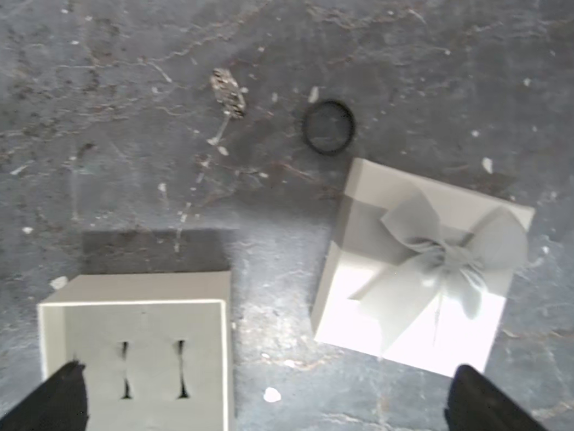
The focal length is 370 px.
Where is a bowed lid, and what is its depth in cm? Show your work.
Pixel: (359, 319)
Edge pixels: (396, 362), (446, 184)
Apparent size = sqrt((446 - 396)**2 + (362 - 184)**2) = 185 px
Real size ~ 7.3 cm
Depth = focal length * real size / apparent size = 370 * 7.3 / 185 = 14.6 cm
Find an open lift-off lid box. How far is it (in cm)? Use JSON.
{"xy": [133, 288], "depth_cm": 16.6}
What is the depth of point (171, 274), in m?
0.17
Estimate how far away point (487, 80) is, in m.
0.17
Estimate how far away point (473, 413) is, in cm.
8.2
